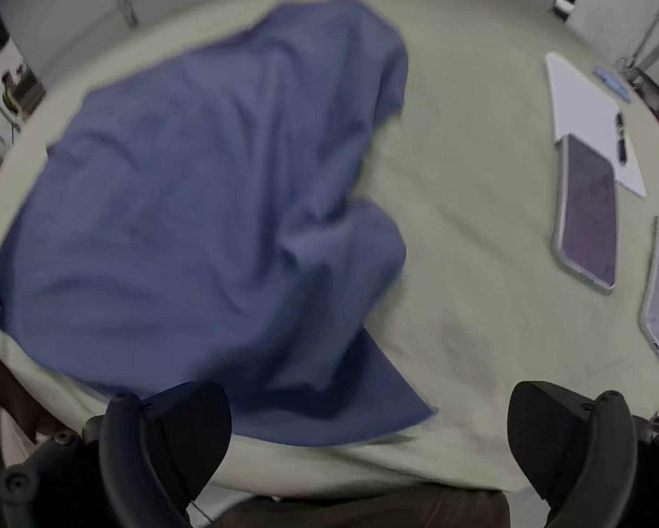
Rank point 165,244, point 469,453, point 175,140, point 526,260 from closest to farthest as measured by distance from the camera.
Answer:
point 469,453 → point 526,260 → point 165,244 → point 175,140

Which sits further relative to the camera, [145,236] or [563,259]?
[145,236]

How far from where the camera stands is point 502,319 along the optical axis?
0.14 metres

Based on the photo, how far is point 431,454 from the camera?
0.440 feet

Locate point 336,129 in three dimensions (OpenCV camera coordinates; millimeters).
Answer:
(3, -105, 192)

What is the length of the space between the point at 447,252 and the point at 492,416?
11.6 cm

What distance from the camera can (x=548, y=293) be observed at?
0.14 metres

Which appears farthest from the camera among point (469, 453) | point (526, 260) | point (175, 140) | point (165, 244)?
point (175, 140)

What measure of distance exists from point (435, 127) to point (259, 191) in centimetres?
14.9

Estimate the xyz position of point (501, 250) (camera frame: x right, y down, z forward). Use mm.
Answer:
(117, -10, 155)

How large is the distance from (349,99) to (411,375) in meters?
0.22

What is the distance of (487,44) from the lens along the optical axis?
0.23 meters

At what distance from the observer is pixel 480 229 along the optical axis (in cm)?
16.0

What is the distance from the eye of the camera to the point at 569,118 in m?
0.18

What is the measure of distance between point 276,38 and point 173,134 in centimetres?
18.4

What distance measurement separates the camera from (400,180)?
0.18 meters

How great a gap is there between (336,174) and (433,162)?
0.07m

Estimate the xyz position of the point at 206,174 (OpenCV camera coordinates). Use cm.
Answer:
(-10.4, -7.3, 19.8)

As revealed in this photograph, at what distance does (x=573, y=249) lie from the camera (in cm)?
14.2

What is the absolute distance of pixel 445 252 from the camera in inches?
6.29

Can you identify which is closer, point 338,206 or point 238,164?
point 338,206

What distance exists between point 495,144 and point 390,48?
0.516ft

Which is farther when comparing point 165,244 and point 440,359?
point 165,244
